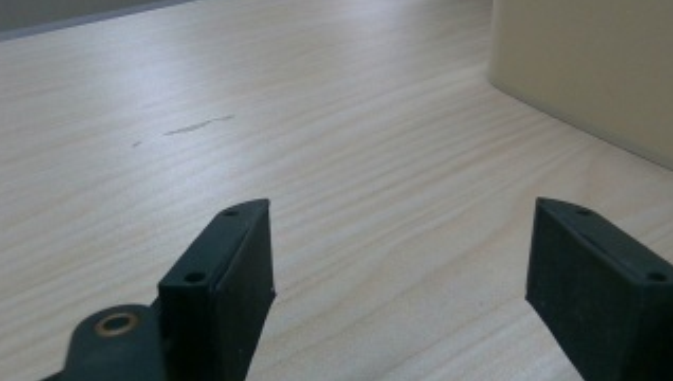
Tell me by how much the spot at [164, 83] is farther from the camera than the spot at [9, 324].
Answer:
It's 12.6 centimetres farther away.
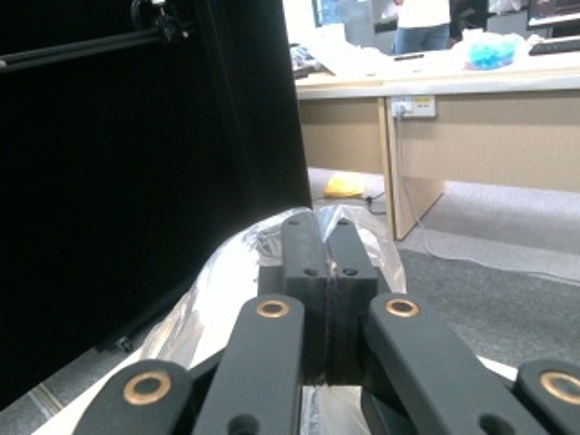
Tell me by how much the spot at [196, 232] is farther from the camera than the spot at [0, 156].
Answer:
It's 55.1 centimetres farther away.
